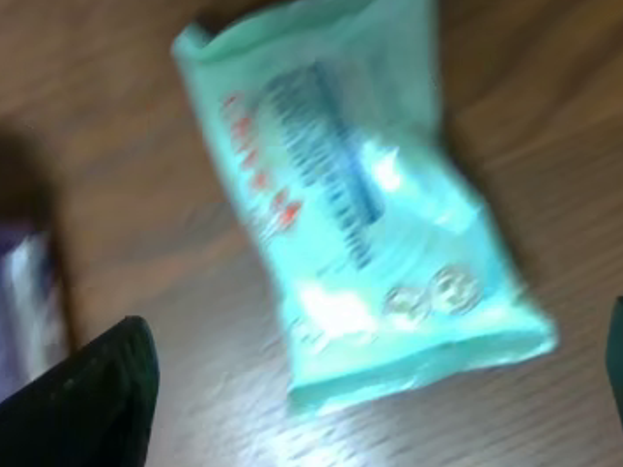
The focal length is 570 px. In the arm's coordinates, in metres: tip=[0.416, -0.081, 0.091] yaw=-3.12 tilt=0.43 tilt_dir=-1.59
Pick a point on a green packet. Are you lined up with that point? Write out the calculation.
Green packet: pixel (409, 309)
Going straight down, the gripper lands at: (362, 263)
Error right in the picture: about 0.015 m
Error up in the picture: about -0.015 m
Picture right, in the arm's axes = (cos(yaw), sin(yaw)) = (cos(-3.12), sin(-3.12)) = (-1.000, -0.022)
Picture up, in the arm's axes = (-sin(yaw), cos(yaw)) = (0.022, -1.000)
Move = error right * picture right + error up * picture up = 0.015 * (-1.000, -0.022) + (-0.015) * (0.022, -1.000) = (-0.015, 0.015) m
New position = tip + move = (0.416, -0.081) + (-0.015, 0.015) = (0.401, -0.066) m
Distance to move = sqrt((-0.015)^2 + 0.015^2) = 0.021 m
Lined up (within 0.02 m)? 0.021 >= 0.02, so no
